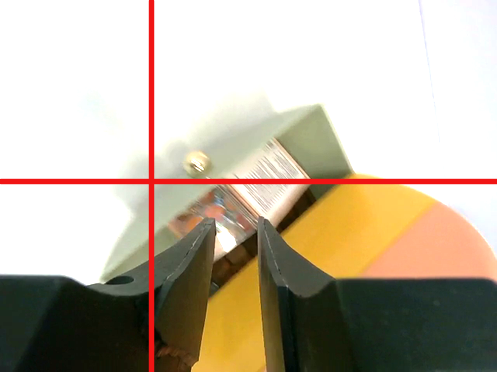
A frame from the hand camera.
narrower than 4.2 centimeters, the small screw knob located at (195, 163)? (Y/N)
Y
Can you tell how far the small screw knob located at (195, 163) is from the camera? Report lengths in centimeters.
24.8 centimeters
